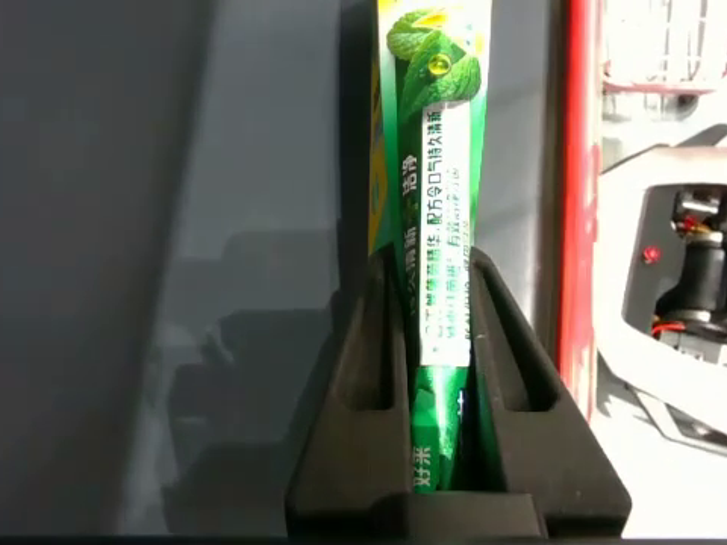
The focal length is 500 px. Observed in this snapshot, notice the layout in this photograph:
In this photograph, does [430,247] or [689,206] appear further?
[689,206]

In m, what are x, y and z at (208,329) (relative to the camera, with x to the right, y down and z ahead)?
(-0.057, 0.021, 0.186)

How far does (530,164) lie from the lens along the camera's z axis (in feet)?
0.555

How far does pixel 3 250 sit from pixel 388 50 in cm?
18.7

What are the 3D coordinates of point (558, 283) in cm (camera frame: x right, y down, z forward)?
(6.5, 0.4, 16.2)

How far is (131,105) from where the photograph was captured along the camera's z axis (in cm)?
21.4

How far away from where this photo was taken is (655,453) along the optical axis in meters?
0.914

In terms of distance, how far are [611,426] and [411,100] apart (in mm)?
1010

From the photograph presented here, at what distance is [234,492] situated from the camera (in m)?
0.174

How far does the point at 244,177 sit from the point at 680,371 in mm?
847

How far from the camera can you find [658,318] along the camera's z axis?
2.692 ft

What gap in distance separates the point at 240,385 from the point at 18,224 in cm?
12.1

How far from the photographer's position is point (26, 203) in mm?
215

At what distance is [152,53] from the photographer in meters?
0.217

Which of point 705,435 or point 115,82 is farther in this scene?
point 705,435

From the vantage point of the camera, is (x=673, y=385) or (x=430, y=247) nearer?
(x=430, y=247)

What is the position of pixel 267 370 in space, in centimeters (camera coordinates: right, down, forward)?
(-3.4, 3.5, 18.0)

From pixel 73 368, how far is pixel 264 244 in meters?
0.089

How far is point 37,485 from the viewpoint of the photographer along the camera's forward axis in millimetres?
189

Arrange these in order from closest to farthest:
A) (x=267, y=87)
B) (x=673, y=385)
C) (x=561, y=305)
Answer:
(x=561, y=305), (x=267, y=87), (x=673, y=385)

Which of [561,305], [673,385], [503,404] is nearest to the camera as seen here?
[503,404]

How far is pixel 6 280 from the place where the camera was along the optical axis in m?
0.210

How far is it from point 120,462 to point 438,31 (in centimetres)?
17.7
